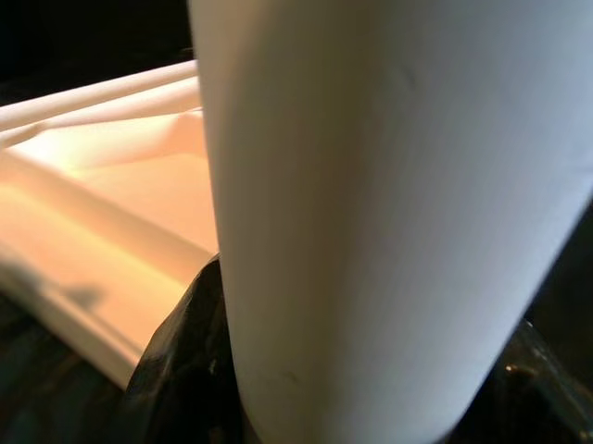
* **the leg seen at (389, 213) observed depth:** 0.05 m
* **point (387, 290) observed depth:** 0.05 m
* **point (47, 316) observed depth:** 0.16 m
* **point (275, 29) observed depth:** 0.04 m
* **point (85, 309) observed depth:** 0.16 m
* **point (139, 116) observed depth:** 0.30 m
